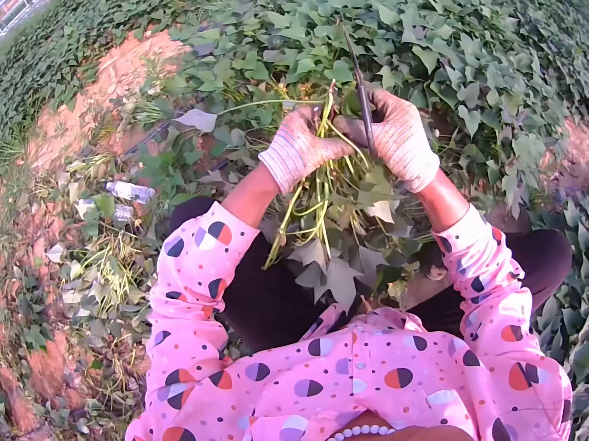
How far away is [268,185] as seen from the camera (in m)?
0.337

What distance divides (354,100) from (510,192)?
757mm

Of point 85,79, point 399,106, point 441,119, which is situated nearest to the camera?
point 399,106

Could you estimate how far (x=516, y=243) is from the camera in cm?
49.3

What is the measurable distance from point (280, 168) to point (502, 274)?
0.318m

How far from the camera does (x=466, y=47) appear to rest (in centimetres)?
71.9

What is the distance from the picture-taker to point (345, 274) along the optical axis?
0.391 metres

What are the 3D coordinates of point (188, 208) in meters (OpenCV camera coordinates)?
(-0.161, -0.018, 0.411)

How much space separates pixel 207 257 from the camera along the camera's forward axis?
33.7cm

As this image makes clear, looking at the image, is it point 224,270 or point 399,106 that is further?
point 224,270

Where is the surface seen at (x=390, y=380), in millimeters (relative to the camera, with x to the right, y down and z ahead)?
(105, 175, 263)

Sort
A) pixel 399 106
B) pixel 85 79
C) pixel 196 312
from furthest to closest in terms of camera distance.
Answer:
1. pixel 85 79
2. pixel 196 312
3. pixel 399 106

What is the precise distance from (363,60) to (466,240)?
2.577 feet

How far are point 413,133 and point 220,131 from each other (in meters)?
0.659

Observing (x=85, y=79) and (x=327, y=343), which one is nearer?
(x=327, y=343)

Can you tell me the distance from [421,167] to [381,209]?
9.1cm

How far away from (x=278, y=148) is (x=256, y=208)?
78mm

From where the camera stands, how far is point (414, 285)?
0.807 metres

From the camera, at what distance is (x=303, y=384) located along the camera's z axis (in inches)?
10.95

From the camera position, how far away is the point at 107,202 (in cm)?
84.6

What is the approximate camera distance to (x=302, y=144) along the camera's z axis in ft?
1.058

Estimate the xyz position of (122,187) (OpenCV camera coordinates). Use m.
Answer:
(-0.671, -0.125, 0.959)

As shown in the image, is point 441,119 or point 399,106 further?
point 441,119
